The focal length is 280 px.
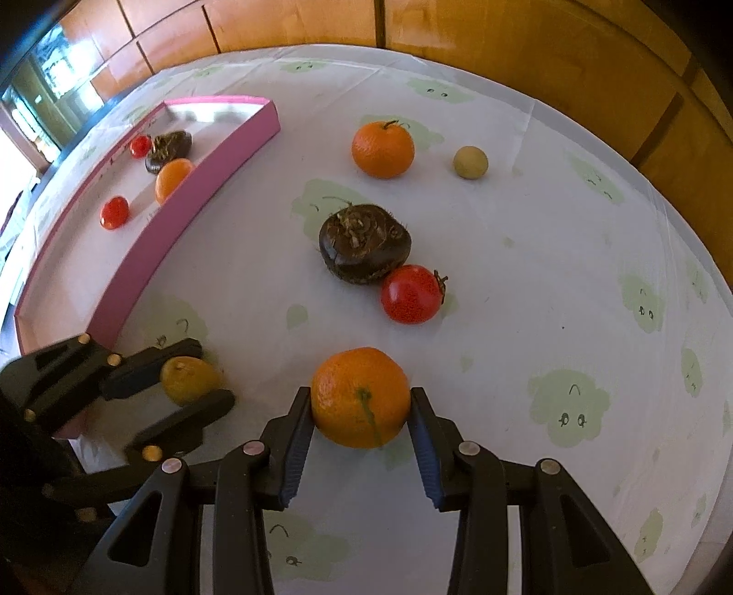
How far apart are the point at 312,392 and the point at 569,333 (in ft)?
0.475

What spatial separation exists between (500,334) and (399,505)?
9.9 cm

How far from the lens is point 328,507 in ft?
0.363

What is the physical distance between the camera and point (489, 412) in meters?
0.123

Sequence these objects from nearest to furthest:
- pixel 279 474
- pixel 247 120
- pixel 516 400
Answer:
1. pixel 279 474
2. pixel 516 400
3. pixel 247 120

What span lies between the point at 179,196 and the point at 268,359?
0.392 ft

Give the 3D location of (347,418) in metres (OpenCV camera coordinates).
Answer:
(-0.005, 0.035, 0.094)

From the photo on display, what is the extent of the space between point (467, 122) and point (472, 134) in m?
0.019

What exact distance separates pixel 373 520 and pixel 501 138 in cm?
28.3

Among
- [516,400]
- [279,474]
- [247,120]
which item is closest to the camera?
[279,474]

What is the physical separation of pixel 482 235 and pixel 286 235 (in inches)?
4.57

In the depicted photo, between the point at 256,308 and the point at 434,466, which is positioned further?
the point at 256,308

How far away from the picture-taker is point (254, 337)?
138 millimetres

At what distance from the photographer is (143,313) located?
0.143 metres

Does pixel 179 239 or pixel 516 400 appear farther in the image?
pixel 179 239

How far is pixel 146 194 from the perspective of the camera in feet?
0.565

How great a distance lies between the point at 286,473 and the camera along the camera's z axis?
6.7cm

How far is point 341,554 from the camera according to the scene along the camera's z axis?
0.335 feet

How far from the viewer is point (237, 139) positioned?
155 mm

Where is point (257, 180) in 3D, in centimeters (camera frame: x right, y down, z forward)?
(-7.4, -9.8, 17.1)

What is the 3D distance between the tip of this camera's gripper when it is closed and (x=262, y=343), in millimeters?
57

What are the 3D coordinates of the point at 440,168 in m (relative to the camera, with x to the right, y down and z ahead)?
(0.055, -0.105, 0.169)

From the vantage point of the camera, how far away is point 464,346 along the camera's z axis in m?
0.133

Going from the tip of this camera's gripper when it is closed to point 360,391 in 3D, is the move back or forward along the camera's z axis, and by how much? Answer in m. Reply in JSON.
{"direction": "back", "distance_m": 0.034}

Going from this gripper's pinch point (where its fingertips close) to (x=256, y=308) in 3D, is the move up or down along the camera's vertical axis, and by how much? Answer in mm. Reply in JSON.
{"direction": "up", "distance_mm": 42}

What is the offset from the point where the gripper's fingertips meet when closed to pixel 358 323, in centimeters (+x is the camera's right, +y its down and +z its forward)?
(-0.3, -3.4, 0.9)
